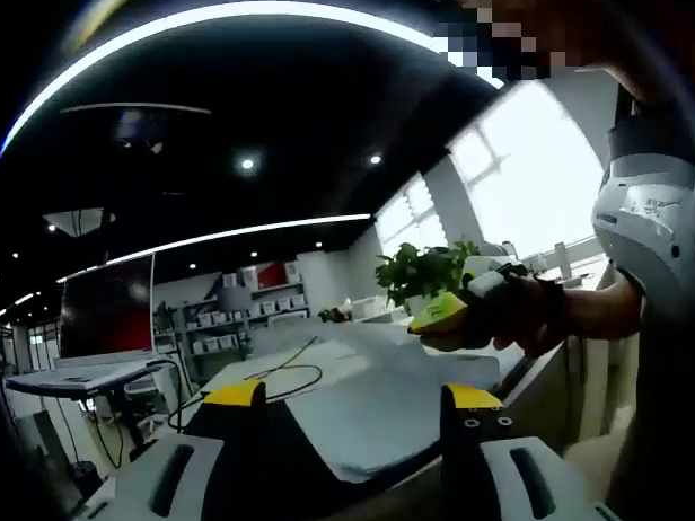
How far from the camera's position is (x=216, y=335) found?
463.2 centimetres

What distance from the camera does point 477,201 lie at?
261.6cm

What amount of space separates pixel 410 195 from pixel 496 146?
1.773m

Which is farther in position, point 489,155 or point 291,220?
point 291,220

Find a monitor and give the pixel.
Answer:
(106,315)

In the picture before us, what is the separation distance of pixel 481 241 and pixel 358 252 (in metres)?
3.378

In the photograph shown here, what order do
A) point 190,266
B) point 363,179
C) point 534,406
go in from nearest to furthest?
point 534,406 < point 363,179 < point 190,266

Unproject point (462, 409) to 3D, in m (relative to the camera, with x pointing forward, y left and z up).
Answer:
(0.073, -0.046, -0.059)

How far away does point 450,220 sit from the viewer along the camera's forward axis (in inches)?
117.72

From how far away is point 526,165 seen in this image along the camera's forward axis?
1.891 m

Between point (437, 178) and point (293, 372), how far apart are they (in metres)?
3.212

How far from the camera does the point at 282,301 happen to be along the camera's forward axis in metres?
5.109

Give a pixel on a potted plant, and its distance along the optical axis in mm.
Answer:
(422, 270), 806 mm

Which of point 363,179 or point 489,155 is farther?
point 363,179

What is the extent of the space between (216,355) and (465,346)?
18.337 ft

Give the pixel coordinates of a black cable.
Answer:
(306,386)

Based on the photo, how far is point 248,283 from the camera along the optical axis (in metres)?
5.127

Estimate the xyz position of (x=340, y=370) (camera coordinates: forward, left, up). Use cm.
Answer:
(52.8, 1.9, -26.2)

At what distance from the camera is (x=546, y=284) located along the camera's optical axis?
191mm

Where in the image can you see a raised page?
[383, 337]

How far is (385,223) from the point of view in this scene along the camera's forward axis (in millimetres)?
4547
